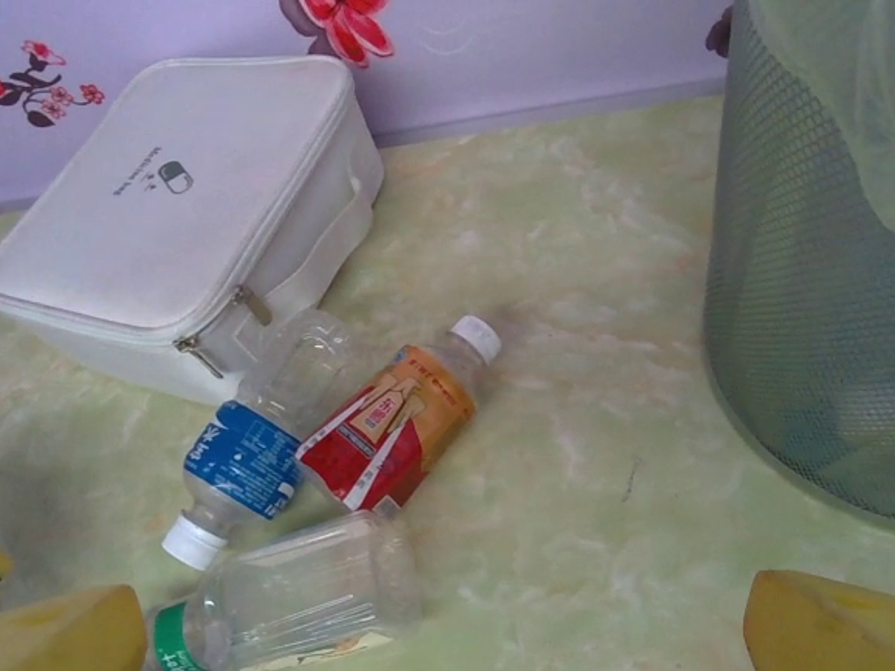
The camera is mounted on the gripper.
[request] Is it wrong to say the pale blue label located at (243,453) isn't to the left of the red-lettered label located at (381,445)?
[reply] Yes
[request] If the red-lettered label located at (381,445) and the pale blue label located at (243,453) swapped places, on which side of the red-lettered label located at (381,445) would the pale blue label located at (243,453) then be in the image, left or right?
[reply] Right
